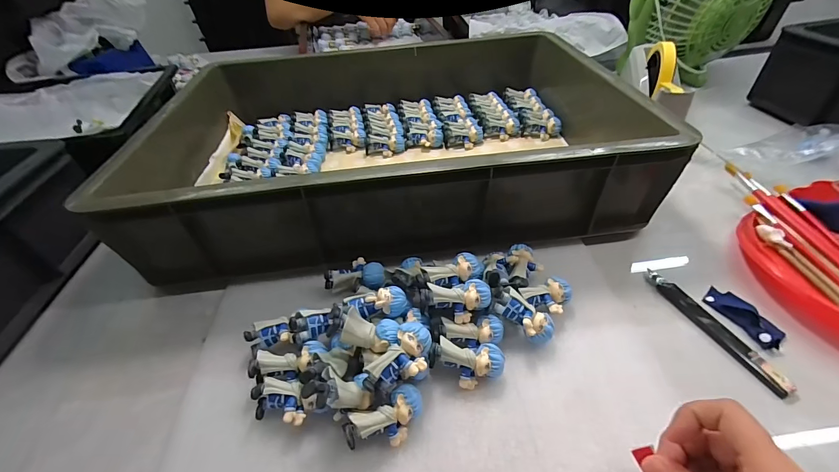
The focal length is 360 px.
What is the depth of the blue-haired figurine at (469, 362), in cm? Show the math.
Edge pixels: (436, 359), (505, 359)
Real size across the view ≈ 5.8 cm
Size in the image = 505 - 436 = 69 px
Distance = focal length · real size / size in the image = 360 · 5.8 / 69 = 30.3 cm
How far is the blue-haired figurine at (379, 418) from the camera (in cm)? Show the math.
Edge pixels: (346, 442), (422, 402)
Real size across the view ≈ 6.5 cm
Size in the image = √((422 - 346)² + (442 - 402)²) = 86 px
Distance = focal length · real size / size in the image = 360 · 6.5 / 86 = 27.2 cm
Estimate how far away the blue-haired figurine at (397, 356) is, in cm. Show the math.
Edge pixels: (363, 367), (428, 367)
Real size across the view ≈ 5.0 cm
Size in the image = 428 - 363 = 65 px
Distance = focal length · real size / size in the image = 360 · 5.0 / 65 = 27.7 cm
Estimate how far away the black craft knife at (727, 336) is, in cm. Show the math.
Edge pixels: (647, 269), (791, 395)
Real size across the view ≈ 17.6 cm
Size in the image = √((791 - 647)² + (395 - 269)²) = 191 px
Distance = focal length · real size / size in the image = 360 · 17.6 / 191 = 33.2 cm
